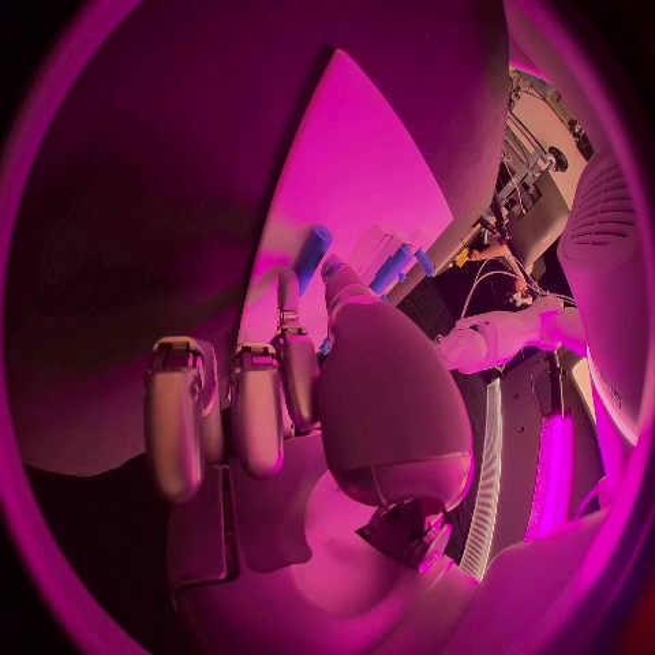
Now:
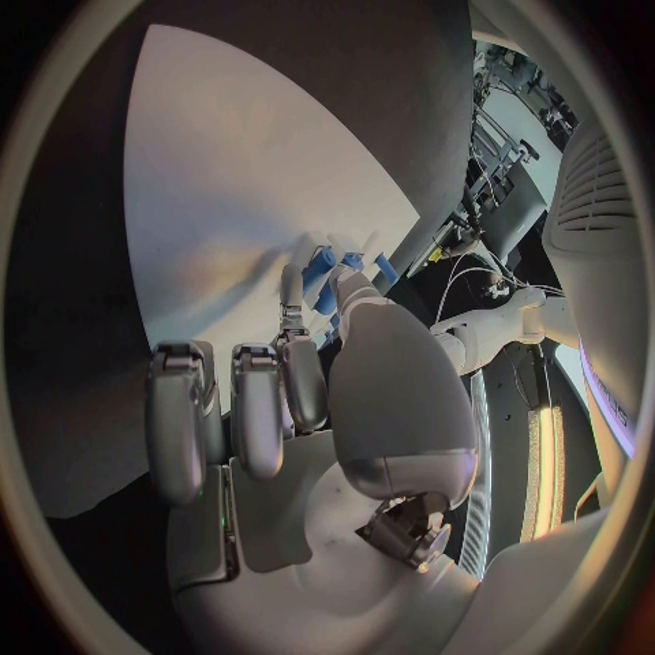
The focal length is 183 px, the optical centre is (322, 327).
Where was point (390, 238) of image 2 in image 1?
[428, 234]
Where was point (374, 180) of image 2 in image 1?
[426, 186]
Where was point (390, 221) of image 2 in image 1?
[431, 219]
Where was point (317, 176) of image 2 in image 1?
[393, 180]
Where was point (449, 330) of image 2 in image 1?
[472, 327]
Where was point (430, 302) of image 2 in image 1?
[453, 301]
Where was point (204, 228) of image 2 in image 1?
[319, 204]
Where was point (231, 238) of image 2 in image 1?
[332, 216]
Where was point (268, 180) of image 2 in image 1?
[365, 179]
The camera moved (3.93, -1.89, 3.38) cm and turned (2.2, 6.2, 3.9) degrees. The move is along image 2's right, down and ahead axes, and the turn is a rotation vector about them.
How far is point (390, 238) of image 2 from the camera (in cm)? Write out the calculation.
Match in image 1: (428, 234)
Lens distortion: too large to triangulate
Depth by eye ≈ 26.3 cm
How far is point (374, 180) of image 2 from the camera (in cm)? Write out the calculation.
Match in image 1: (426, 186)
Lens distortion: too large to triangulate
Depth by eye ≈ 13.5 cm
